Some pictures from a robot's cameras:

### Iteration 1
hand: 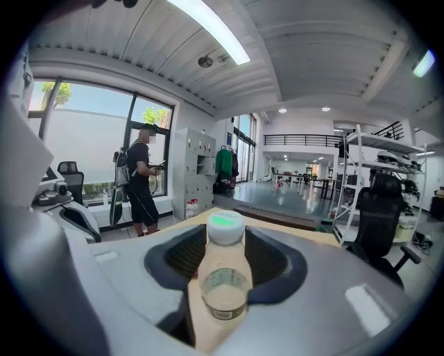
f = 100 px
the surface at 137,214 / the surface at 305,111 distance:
8.2 metres
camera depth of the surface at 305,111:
4.8 metres
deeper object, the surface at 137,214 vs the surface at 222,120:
The surface at 222,120

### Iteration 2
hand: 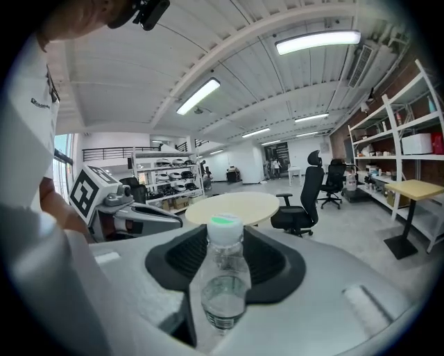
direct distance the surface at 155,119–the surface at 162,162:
1.2 metres

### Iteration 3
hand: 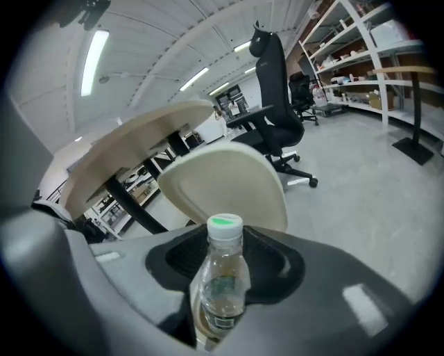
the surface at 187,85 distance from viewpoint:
2.6 metres
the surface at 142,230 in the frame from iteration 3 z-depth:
1.3 metres
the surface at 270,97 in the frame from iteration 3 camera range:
0.6 metres
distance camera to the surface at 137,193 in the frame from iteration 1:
0.9 metres
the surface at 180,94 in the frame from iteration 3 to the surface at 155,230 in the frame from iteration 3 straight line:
5.0 metres
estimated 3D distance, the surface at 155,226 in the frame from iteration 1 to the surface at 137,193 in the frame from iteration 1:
0.5 metres
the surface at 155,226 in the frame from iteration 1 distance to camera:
1.1 metres
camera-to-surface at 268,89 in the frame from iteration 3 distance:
0.5 metres
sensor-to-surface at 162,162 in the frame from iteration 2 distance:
2.5 metres
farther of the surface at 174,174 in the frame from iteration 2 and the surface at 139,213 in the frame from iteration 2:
The surface at 174,174 in the frame from iteration 2
